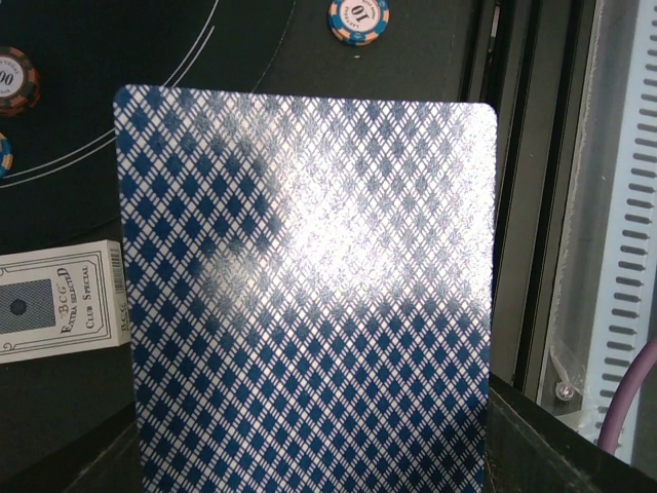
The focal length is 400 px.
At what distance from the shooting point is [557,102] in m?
0.283

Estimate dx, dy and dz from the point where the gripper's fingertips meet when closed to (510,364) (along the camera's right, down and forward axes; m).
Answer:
(0.122, 0.044, 0.175)

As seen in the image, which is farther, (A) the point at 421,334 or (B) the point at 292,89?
(B) the point at 292,89

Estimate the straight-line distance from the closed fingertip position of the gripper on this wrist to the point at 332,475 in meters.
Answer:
0.024

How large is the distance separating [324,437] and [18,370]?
0.895 ft

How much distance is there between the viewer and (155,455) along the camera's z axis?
65 mm

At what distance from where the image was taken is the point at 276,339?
68 millimetres

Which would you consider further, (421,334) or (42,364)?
(42,364)

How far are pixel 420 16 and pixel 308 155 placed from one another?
272 millimetres

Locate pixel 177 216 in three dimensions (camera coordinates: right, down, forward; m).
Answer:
(-0.023, -0.005, 0.062)

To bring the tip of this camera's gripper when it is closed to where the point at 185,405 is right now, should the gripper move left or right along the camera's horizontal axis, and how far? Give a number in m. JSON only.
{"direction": "left", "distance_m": 0.024}

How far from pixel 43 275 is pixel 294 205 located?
24.1 cm

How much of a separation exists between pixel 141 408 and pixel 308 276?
1.36 inches

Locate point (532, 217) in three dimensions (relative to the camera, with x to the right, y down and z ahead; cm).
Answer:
(14.1, -2.2, 27.8)

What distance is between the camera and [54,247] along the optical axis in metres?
0.259

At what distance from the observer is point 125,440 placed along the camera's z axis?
0.063 meters

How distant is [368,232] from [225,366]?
0.033 meters

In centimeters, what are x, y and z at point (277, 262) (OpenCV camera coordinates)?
(-0.9, 0.2, 6.6)

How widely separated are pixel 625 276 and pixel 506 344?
0.097m

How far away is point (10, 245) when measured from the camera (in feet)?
0.844

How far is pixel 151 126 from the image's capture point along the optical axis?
6.0 cm

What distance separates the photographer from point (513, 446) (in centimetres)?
7.1

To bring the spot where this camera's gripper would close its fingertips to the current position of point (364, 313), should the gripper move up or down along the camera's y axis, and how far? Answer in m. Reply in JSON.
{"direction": "up", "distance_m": 0.022}

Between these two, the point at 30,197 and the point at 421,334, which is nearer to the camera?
the point at 421,334

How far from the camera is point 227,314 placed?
0.216 ft
